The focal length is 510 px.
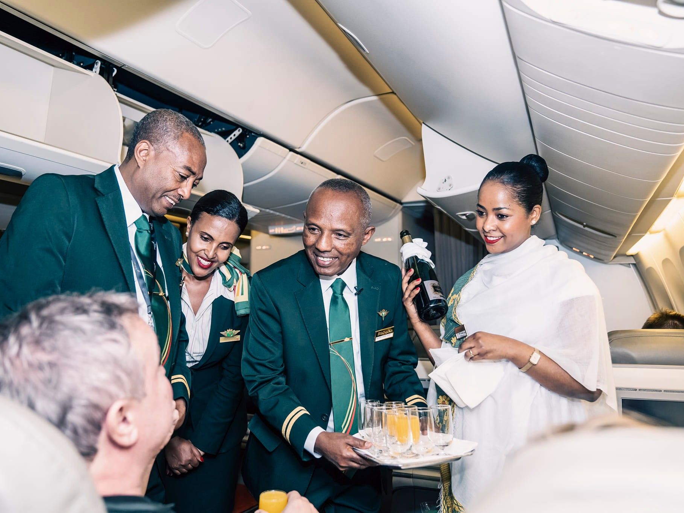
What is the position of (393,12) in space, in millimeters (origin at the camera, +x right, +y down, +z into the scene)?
(210, -989, 2057)

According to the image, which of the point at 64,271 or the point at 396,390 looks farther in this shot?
the point at 396,390

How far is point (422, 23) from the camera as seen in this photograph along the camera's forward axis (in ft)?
6.73

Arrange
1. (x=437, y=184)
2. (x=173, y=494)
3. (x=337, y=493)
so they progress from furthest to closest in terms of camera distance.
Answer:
(x=437, y=184), (x=173, y=494), (x=337, y=493)

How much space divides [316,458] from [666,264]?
16.7 ft

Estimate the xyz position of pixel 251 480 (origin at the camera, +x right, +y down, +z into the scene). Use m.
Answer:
(-0.37, 0.92, 2.09)

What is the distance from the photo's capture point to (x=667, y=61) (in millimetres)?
1444

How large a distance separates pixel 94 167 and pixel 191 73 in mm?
773

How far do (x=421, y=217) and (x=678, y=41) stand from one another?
5.37 meters

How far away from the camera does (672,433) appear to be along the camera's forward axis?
61 cm

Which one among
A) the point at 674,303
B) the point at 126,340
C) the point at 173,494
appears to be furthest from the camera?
the point at 674,303

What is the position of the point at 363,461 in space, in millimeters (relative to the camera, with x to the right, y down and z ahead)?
(66, 646, 1595)

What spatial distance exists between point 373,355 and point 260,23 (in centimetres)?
199

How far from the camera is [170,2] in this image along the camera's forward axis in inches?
97.9

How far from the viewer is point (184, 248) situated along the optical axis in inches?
110

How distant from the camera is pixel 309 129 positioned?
400 cm

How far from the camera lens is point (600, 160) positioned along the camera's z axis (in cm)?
258

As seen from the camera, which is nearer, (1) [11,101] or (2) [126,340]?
(2) [126,340]

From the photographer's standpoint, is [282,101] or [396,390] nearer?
[396,390]

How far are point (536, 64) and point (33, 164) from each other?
89.8 inches

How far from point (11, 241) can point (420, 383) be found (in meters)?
1.58

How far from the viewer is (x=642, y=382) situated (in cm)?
232

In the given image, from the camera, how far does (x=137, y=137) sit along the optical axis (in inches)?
78.1
